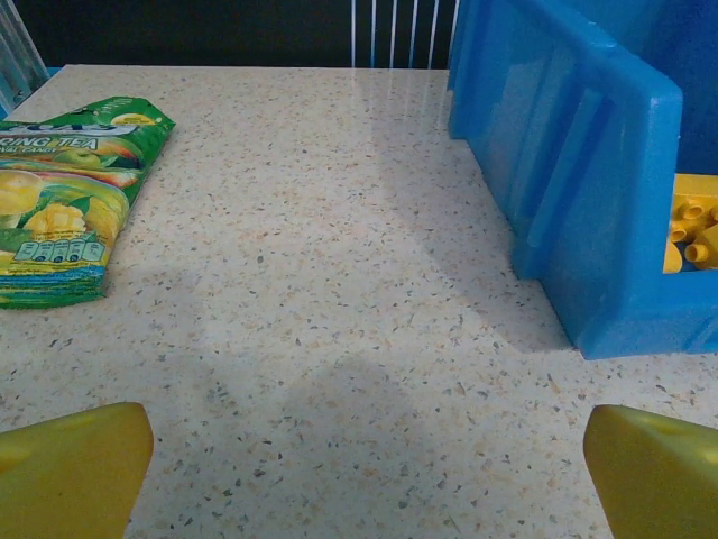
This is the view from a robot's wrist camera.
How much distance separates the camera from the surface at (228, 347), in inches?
about 7.7 inches
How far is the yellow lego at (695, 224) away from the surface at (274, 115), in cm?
about 28.3 centimeters
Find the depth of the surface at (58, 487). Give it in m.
about 0.067 meters
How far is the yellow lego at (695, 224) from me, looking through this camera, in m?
about 0.224 meters
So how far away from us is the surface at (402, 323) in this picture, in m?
about 0.206 meters
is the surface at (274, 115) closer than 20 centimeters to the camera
nope
